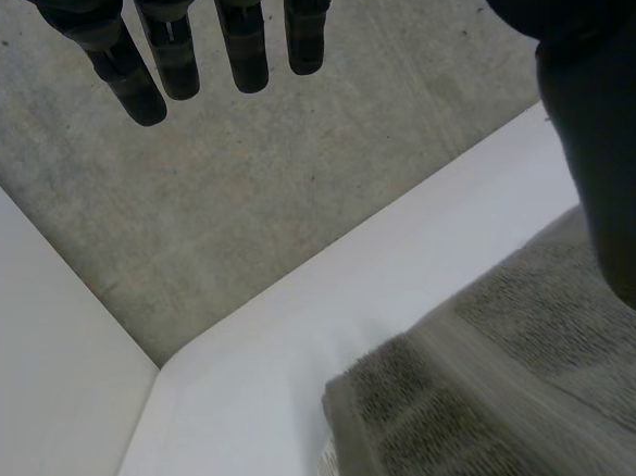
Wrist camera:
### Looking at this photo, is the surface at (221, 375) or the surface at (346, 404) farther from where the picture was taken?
surface at (221, 375)

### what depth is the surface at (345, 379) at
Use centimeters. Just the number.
32.3

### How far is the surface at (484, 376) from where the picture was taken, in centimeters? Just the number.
24.4

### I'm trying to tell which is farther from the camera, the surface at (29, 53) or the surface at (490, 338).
surface at (29, 53)

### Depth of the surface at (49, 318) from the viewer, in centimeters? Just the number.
48.8

